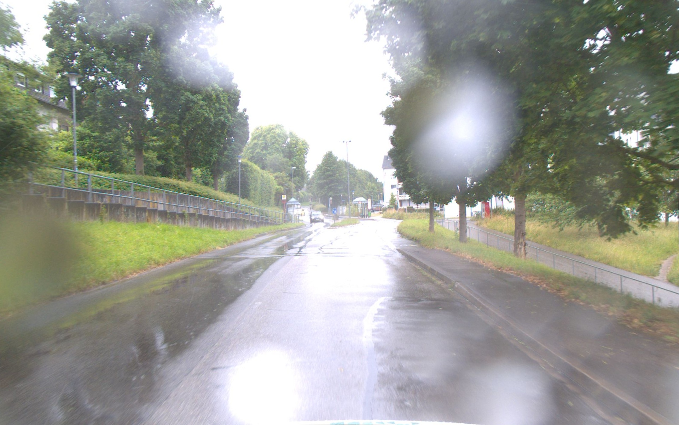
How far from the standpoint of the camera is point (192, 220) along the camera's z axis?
1045 inches

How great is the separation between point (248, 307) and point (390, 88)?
18081mm

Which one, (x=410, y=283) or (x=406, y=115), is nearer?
(x=410, y=283)

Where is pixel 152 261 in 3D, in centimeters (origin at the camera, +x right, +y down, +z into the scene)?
(-520, 134, 1541)

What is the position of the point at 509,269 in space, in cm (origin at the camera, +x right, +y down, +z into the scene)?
(364, 128, 1266)

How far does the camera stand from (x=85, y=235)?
14634 mm

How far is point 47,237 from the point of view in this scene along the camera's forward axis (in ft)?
42.6

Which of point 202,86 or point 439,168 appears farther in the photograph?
point 202,86

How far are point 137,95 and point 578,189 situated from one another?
2415 centimetres

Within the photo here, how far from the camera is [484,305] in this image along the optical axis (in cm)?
886

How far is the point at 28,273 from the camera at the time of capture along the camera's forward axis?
9832mm

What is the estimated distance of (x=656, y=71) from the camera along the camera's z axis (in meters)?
6.53

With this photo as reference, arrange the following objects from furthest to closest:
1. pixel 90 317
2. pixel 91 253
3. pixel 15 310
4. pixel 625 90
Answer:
pixel 91 253 → pixel 90 317 → pixel 15 310 → pixel 625 90

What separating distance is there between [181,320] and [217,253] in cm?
1226

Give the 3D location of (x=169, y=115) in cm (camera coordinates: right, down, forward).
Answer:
(-892, -452, 2900)

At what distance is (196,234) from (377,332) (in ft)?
56.8

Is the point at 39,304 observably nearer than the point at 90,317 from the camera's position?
Yes

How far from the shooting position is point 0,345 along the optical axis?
819 cm

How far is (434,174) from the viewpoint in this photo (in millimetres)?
26173

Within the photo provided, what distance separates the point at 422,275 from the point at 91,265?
718cm

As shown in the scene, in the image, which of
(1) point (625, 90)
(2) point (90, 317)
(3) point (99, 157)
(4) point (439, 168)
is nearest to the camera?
(1) point (625, 90)

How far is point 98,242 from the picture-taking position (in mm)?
14662

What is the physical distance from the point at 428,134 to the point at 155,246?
1218cm
